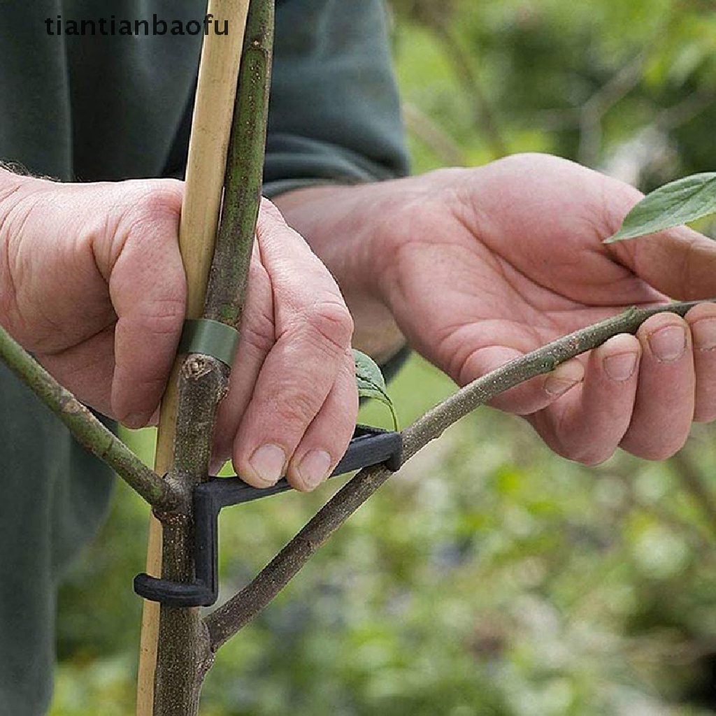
Estimate depth: the tree branch at (412, 445). -> 651mm
Estimate depth: pixel (615, 428). -> 836mm
Estimate depth: the black plastic branch clip at (239, 494). -> 588mm
Estimate depth: the green leaf at (372, 382). -> 672mm
Estimate depth: the green plastic ring clip at (209, 339). -> 591mm
Estimate depth: pixel (423, 273). -> 925mm
What's the depth to pixel (227, 425)? -> 619mm
For this image, determine the depth of pixel (675, 362). -> 801mm
